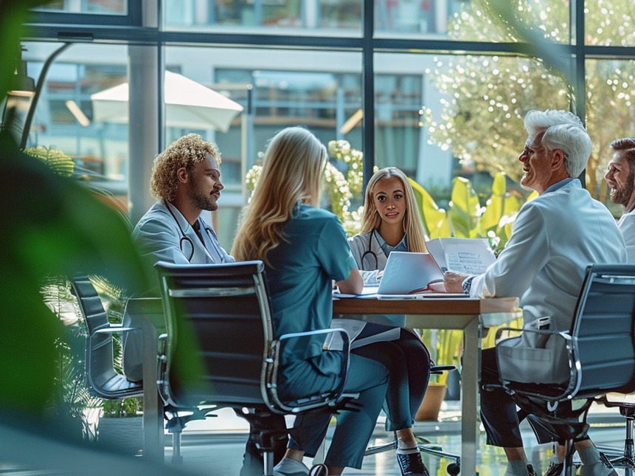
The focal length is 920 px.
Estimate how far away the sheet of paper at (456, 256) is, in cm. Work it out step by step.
Edges: (429, 253), (494, 255)
Physical span: about 24.2 cm
Span in the image = sqrt((494 - 429)^2 + (255 - 253)^2) = 65 px
Depth = focal length * physical span / span in the image = 920 * 24.2 / 65 = 342.5 cm
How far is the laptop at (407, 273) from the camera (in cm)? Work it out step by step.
Edges: (362, 273), (443, 273)
Physical span: about 28.1 cm
Span in the image = 443 - 362 = 81 px
Depth = focal length * physical span / span in the image = 920 * 28.1 / 81 = 319.2 cm
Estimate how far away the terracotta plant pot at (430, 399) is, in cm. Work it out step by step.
Edges: (436, 383), (426, 421)
Physical span: about 22.0 cm
Span in the image = sqrt((436 - 426)^2 + (421 - 383)^2) = 39 px
Depth = focal length * physical span / span in the image = 920 * 22.0 / 39 = 519.0 cm
